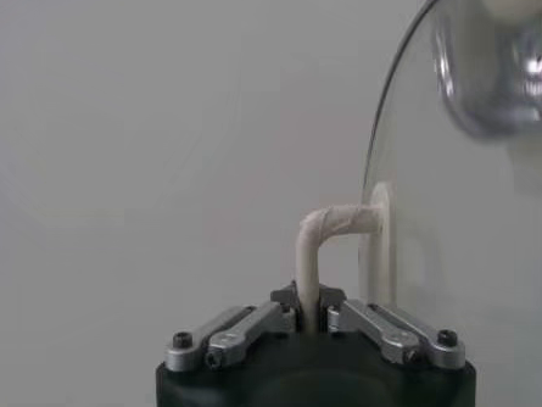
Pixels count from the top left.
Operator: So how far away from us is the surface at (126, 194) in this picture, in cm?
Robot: 53.7
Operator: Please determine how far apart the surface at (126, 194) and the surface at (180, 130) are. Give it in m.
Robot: 0.111
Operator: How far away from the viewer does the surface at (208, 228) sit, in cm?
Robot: 54.5
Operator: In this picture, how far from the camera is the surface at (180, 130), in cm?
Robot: 53.8
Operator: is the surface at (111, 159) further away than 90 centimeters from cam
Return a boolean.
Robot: False
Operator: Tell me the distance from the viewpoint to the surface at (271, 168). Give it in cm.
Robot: 54.0
